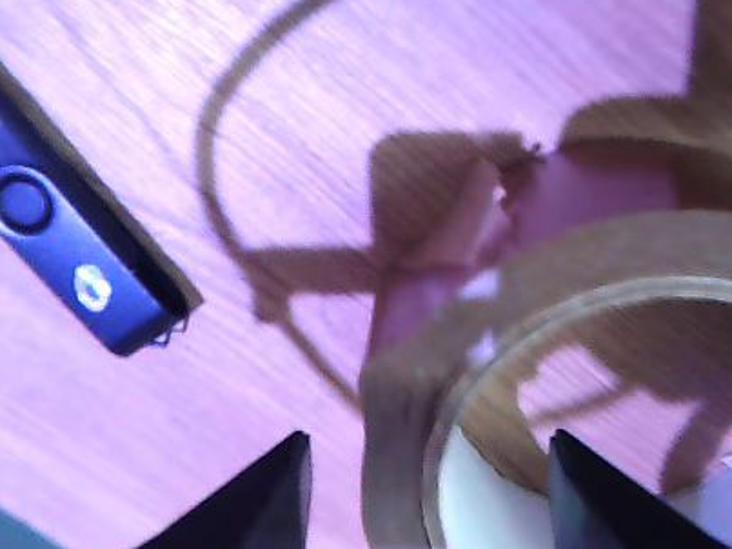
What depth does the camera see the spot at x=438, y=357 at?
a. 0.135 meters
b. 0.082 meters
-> a. 0.135 meters
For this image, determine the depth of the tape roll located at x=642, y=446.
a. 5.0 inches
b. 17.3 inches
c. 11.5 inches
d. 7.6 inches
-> d. 7.6 inches
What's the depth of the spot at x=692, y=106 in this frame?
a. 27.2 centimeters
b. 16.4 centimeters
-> b. 16.4 centimeters
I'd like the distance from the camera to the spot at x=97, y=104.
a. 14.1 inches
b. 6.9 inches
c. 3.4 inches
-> b. 6.9 inches
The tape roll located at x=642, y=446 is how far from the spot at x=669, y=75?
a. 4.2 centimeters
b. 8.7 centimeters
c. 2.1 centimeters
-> b. 8.7 centimeters
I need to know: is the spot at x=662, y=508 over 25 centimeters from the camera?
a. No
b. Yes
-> a. No
